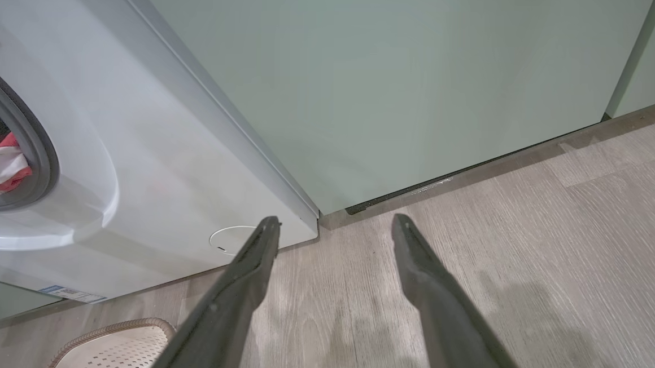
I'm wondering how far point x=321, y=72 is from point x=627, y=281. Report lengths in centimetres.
About 44.9 centimetres
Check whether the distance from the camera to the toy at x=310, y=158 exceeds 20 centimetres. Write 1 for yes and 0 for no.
Not visible
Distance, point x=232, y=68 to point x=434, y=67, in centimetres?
About 19.0 centimetres
